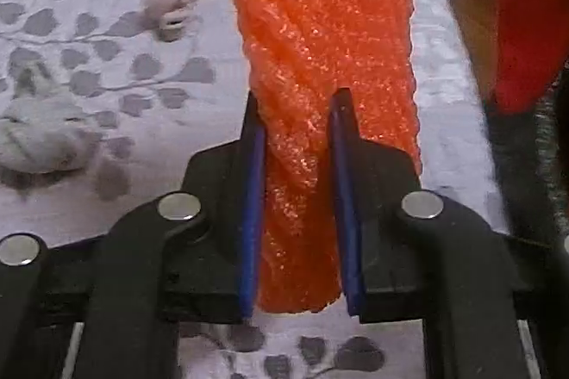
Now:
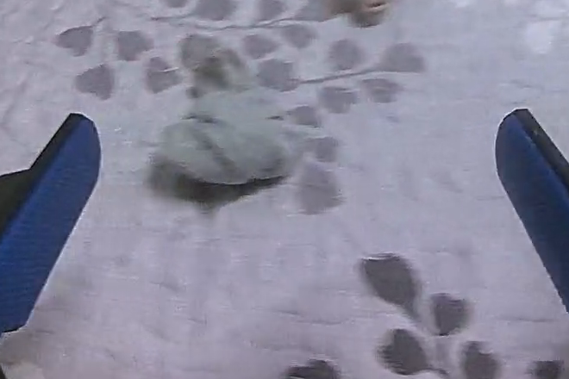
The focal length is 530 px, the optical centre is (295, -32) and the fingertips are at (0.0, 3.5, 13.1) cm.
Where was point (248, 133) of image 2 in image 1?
[47, 132]
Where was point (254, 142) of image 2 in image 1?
[51, 139]
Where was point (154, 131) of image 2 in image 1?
out of view
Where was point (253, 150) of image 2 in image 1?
[48, 146]
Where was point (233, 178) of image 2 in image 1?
[37, 168]
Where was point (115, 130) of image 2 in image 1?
out of view
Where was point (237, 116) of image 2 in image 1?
[39, 118]
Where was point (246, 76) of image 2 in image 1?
[54, 84]
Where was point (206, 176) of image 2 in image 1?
[16, 166]
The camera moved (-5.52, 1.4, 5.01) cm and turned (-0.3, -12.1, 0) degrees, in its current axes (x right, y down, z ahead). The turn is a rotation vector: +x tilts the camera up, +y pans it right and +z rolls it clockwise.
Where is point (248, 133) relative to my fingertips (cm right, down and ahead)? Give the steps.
Same point in image 1: (47, 132)
Lens distortion: too large to triangulate
Estimated depth ≈ 21.0 cm
Right of the camera ≈ -2.0 cm
Down from the camera ≈ 6.8 cm
Offset = (right, down, depth) - fingertips = (-2.0, 6.8, 21.0) - (0.0, 3.5, 13.1) = (-2.0, 3.3, 7.9) cm
If I closed now, would that point be between the fingertips? no
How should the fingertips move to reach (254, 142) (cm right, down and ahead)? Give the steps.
Same point in image 1: (51, 139)
Lens distortion: too large to triangulate
Estimated depth ≈ 21.0 cm
Right of the camera ≈ -1.7 cm
Down from the camera ≈ 7.2 cm
Offset = (right, down, depth) - fingertips = (-1.7, 7.2, 21.0) - (0.0, 3.5, 13.1) = (-1.7, 3.7, 7.9) cm
If I closed now, would that point be between the fingertips? no
